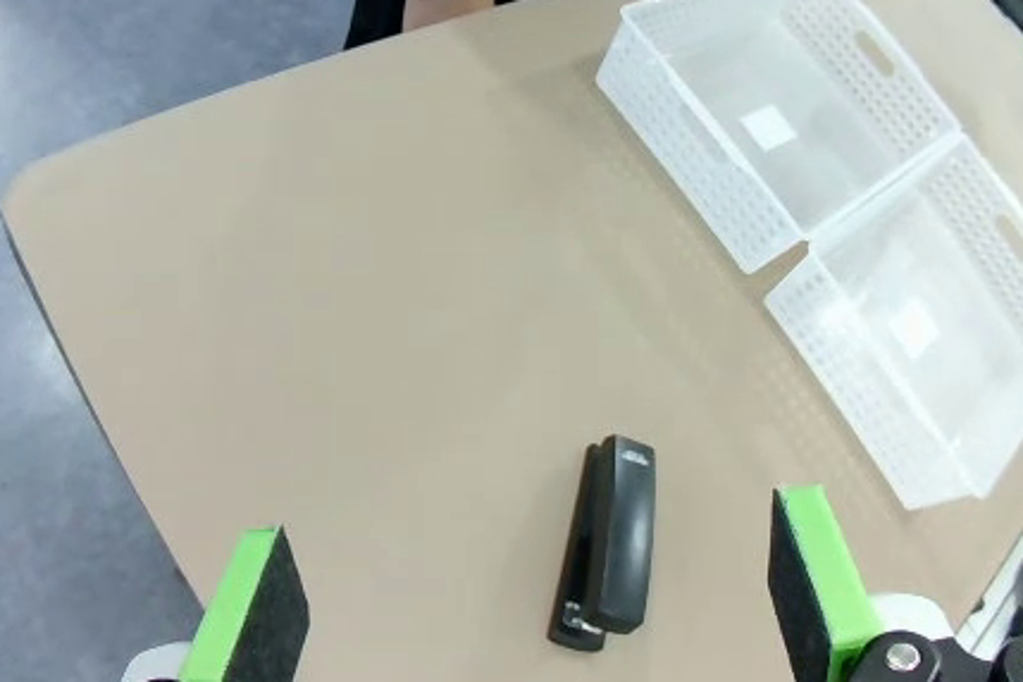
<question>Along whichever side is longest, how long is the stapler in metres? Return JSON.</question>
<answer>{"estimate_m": 0.123}</answer>
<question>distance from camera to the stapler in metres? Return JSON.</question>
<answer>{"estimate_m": 0.434}</answer>
